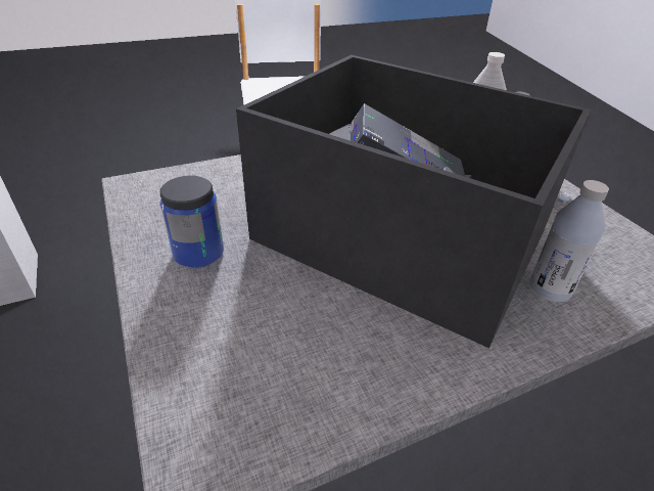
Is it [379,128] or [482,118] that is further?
[482,118]

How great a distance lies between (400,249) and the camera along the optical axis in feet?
1.94

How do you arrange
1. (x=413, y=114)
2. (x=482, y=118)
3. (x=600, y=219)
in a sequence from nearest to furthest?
(x=600, y=219), (x=482, y=118), (x=413, y=114)

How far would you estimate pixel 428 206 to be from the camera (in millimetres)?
532

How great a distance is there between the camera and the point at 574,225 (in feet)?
1.94

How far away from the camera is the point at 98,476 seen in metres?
1.31

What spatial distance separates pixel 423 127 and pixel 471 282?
0.35 metres

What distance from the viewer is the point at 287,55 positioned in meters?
2.46

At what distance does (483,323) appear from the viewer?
1.895 ft

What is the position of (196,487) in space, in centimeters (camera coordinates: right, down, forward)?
(-12.6, 23.5, 45.5)

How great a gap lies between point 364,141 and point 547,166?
310 millimetres

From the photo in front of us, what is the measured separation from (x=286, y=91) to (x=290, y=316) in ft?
1.07

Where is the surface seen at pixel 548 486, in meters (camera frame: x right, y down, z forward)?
(0.630, 0.685, 1.309)

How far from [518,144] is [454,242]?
0.953 feet

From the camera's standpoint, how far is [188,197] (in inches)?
24.96

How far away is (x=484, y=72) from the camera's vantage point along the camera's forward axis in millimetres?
896
